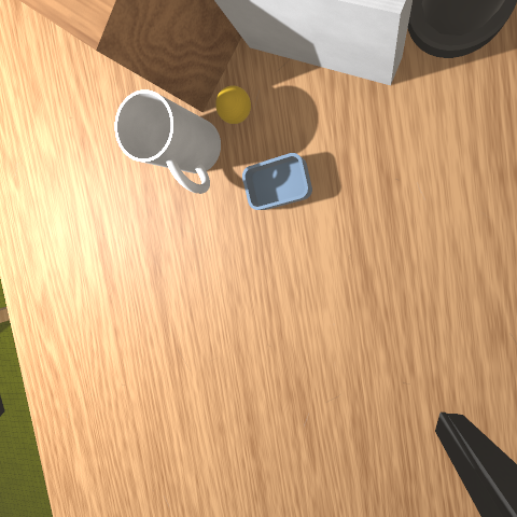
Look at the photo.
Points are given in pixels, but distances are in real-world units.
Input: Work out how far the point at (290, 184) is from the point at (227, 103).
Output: About 110 mm
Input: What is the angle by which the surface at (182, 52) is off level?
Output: About 90 degrees
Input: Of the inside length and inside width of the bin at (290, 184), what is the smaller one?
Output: About 42 mm
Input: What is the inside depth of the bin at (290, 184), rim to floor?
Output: About 25 mm
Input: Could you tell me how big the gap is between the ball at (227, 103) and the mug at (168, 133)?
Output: About 16 mm
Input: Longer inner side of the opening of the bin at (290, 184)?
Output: About 62 mm
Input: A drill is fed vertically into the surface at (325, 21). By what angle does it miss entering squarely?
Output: About 90 degrees
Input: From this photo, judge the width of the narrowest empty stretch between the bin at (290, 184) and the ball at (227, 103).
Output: About 52 mm
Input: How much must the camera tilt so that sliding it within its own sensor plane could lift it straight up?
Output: About 70 degrees
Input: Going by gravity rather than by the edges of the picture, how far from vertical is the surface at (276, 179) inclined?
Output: About 90 degrees
